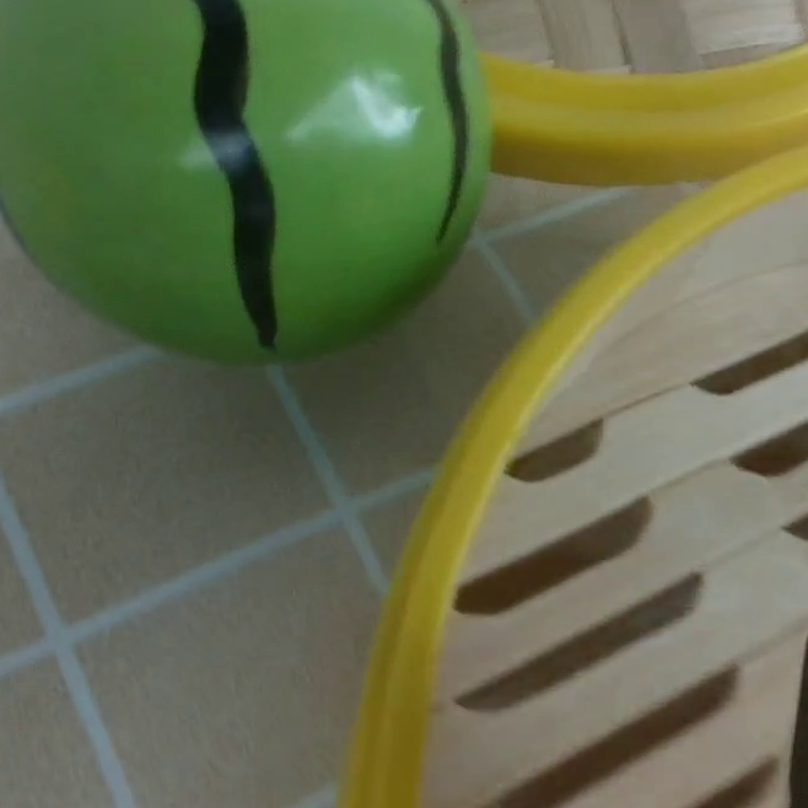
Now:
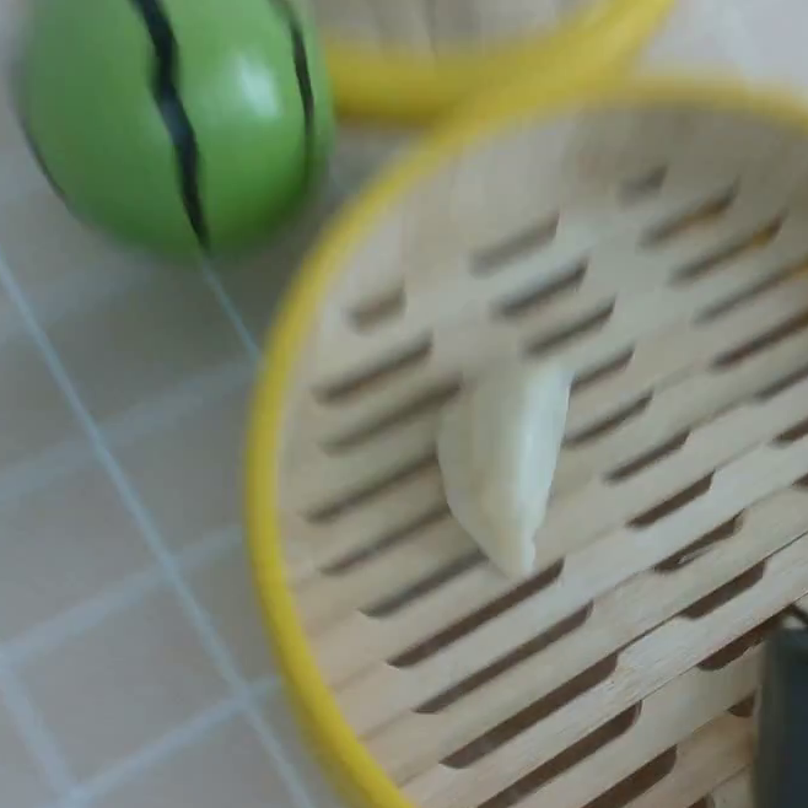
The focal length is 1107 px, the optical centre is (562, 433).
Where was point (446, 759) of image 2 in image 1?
out of view
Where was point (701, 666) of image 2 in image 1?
out of view
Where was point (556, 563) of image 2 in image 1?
out of view
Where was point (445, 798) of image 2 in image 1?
out of view
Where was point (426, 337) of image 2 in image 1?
[620, 509]
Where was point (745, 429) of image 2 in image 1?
out of view
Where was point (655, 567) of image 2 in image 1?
out of view
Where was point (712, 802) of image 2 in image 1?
out of view
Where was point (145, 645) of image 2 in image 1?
out of view
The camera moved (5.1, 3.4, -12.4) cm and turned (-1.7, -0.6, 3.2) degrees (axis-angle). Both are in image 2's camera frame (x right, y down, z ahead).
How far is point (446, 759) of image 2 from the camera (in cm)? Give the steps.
Match in image 1: out of view, so can't triangulate
Depth by eye: about 28.9 cm
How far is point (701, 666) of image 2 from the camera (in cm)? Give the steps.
Match in image 1: out of view, so can't triangulate
Depth by eye: about 30.7 cm
